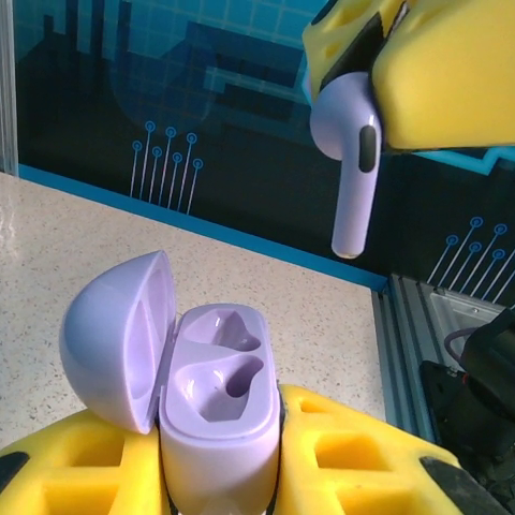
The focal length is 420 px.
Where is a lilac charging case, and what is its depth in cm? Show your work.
Location: (201, 370)
Edge pixels: (99, 276), (276, 476)
Size in pixels = √((276 - 99)² + (476 - 276)²) = 267 px
Physical size ≈ 4.6 cm
Depth = focal length · physical size / size in pixels = 420 · 4.6 / 267 = 7.2 cm
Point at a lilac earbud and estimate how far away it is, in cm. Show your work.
Location: (343, 118)
Edge pixels: (336, 78), (365, 237)
Size in pixels = √((365 - 336)² + (237 - 78)²) = 162 px
Physical size ≈ 3.0 cm
Depth = focal length · physical size / size in pixels = 420 · 3.0 / 162 = 7.8 cm
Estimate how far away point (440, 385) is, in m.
0.483
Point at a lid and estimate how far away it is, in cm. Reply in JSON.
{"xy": [117, 326], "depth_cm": 6.5}
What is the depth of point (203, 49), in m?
0.620
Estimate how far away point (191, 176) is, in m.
0.719
